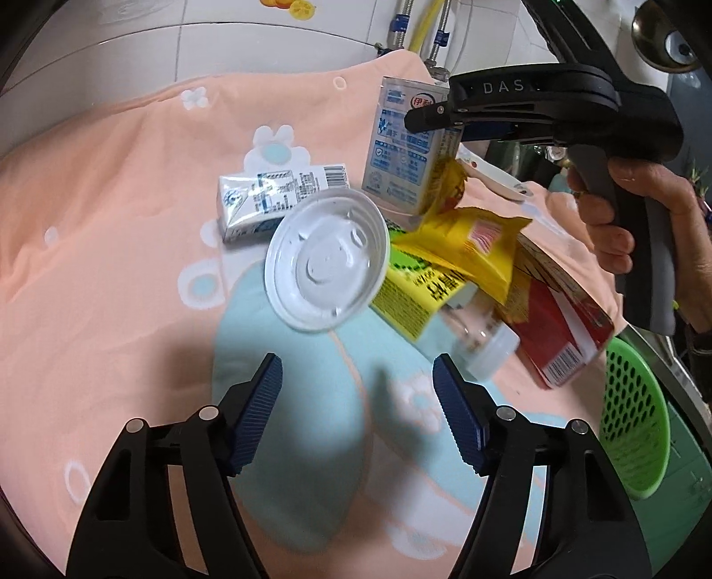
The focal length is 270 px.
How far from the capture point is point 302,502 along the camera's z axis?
0.10m

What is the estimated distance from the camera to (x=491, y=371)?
0.499 ft

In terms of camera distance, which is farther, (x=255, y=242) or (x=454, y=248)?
(x=255, y=242)

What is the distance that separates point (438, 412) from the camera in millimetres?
151

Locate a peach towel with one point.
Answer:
(111, 223)

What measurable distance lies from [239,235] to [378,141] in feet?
0.46

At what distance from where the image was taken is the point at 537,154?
562mm

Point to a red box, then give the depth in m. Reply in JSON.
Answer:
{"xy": [561, 321], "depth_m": 0.152}

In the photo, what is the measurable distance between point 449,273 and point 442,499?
0.14 meters

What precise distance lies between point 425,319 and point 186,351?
150 mm

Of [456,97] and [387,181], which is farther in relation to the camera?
[387,181]

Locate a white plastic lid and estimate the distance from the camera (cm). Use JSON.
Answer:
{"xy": [327, 265], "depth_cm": 18.4}

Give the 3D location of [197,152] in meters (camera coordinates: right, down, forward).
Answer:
(-0.184, -0.155, 0.247)

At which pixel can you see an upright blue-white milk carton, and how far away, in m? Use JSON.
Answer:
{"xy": [403, 147], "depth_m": 0.190}

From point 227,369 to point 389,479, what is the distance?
0.361 feet

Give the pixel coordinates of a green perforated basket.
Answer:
[637, 414]

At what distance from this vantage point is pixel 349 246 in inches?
7.06

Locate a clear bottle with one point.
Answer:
[485, 339]

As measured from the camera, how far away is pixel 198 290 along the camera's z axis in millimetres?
181

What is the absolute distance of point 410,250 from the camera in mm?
179

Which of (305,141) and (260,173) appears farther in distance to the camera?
(305,141)

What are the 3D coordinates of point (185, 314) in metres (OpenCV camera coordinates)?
(-0.120, 0.018, 0.163)

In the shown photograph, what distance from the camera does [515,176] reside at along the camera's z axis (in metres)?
0.60
